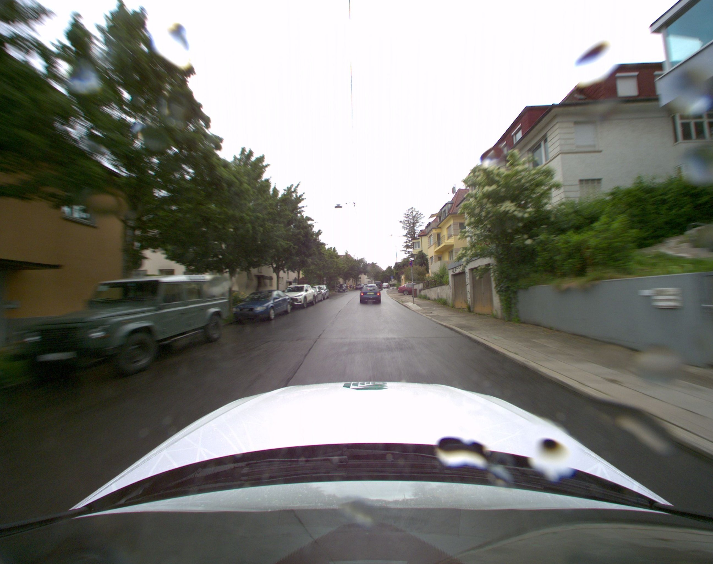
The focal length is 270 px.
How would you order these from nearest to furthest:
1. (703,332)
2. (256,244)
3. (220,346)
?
(703,332) → (220,346) → (256,244)

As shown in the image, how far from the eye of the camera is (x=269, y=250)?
16.8 metres

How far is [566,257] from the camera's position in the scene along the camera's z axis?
7.54m

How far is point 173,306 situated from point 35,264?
5274mm

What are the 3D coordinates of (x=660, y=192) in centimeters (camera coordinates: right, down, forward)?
(1162, -339, 1037)

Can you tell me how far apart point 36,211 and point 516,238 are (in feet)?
53.3

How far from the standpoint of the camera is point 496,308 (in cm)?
1068

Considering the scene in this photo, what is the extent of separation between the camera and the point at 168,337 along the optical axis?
6400mm

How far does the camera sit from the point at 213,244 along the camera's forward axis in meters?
12.2

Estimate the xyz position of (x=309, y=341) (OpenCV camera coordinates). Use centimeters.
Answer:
(-138, 158, 704)

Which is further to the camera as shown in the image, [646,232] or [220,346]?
[646,232]

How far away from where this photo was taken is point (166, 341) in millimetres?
6110

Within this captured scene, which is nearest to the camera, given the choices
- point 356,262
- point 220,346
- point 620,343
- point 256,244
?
point 620,343

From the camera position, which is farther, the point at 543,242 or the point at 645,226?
the point at 645,226

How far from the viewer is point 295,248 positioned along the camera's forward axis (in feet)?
77.8

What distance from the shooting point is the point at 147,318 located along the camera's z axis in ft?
18.1

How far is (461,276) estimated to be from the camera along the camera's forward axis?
584 inches

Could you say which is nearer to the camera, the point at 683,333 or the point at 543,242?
the point at 683,333

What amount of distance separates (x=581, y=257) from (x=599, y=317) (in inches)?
73.3

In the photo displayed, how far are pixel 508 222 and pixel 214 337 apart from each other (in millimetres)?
10016

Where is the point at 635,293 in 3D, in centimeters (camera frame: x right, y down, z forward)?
(549, 26, 535)

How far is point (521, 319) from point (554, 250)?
242 centimetres

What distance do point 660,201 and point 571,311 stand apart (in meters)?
8.11
